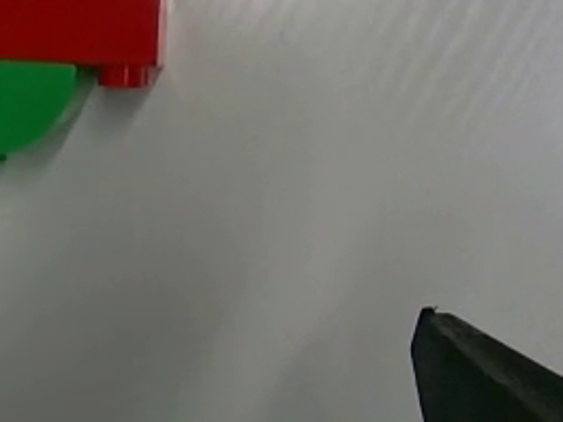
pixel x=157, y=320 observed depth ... 20.8 centimetres
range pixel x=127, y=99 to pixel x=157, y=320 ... 5.5 centimetres
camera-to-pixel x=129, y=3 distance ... 16.6 centimetres
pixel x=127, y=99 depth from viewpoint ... 19.8 centimetres
